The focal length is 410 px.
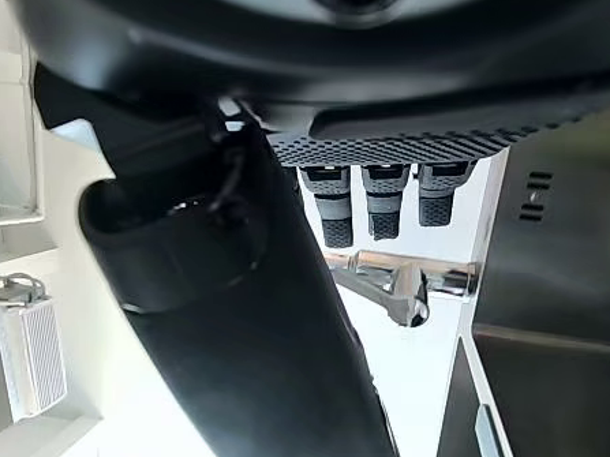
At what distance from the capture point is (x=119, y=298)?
62 mm

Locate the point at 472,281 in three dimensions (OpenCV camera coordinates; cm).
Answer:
(17.1, 5.4, 40.3)

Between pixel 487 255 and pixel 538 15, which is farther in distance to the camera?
pixel 487 255

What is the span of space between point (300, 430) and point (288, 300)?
0.083 feet

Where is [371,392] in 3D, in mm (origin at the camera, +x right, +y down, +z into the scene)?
(13, 32, 76)

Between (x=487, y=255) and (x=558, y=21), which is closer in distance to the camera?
(x=558, y=21)

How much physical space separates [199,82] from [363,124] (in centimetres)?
2.3

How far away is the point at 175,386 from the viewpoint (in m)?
0.067

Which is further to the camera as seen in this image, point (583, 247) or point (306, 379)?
point (583, 247)

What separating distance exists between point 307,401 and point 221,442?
0.057 ft

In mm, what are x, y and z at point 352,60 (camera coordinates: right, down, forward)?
(6, -21, 53)

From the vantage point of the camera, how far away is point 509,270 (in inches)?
14.62

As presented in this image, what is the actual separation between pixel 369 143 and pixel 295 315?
0.125 feet

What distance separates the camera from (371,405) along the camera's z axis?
0.076 metres

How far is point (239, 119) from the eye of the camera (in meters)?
0.064

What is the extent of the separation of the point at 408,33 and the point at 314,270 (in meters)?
0.035

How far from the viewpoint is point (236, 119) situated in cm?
6.3

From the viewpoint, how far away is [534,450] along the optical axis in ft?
0.778

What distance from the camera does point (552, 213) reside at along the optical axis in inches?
13.86

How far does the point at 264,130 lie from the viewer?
68mm

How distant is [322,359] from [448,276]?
38.1 centimetres
